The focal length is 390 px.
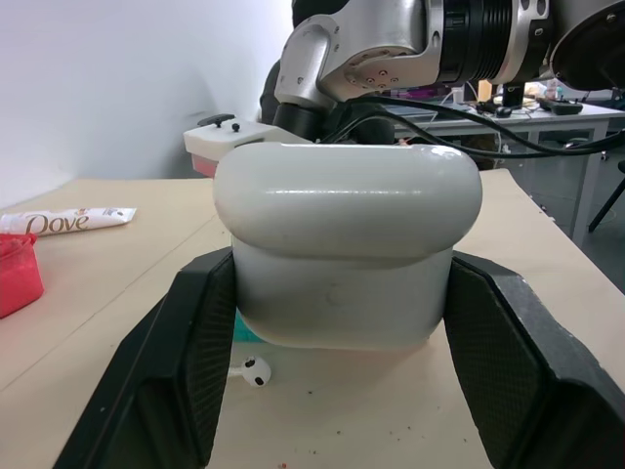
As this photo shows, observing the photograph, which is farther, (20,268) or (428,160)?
(20,268)

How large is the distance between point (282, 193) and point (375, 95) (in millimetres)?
243

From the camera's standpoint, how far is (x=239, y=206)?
7.8 cm

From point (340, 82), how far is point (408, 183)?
22.2cm

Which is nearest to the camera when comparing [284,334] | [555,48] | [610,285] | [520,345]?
[520,345]

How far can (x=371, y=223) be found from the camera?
7.4 cm

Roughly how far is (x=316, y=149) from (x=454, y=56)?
21.4 centimetres

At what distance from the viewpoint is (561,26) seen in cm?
23.1

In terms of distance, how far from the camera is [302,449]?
230 mm

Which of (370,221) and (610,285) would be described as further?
(610,285)

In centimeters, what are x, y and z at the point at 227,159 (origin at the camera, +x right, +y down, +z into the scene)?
(-1.9, -1.7, 8.4)

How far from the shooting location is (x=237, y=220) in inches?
3.10

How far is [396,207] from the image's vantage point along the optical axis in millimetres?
73

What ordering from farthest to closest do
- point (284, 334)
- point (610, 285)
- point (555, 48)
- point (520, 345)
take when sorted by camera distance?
1. point (610, 285)
2. point (555, 48)
3. point (284, 334)
4. point (520, 345)

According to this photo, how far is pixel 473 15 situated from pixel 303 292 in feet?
0.765

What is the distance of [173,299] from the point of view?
0.072 metres

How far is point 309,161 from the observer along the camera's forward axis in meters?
0.079

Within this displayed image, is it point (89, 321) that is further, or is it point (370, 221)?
point (89, 321)

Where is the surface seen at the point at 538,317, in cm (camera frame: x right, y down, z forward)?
(3.8, 1.4, 6.5)

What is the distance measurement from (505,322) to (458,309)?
21 mm

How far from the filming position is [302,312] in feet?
0.290

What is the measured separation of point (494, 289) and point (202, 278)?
0.188 feet

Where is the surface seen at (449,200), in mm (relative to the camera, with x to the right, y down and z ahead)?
(26, -7, 74)
